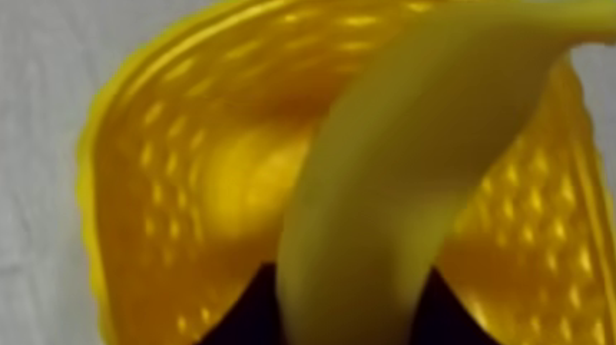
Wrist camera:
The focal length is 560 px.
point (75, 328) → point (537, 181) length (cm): 24.5
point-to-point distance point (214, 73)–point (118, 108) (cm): 4.1
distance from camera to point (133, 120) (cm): 19.0
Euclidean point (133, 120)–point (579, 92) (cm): 15.9
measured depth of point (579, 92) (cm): 18.2
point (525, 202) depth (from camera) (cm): 19.4
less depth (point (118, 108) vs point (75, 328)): point (118, 108)
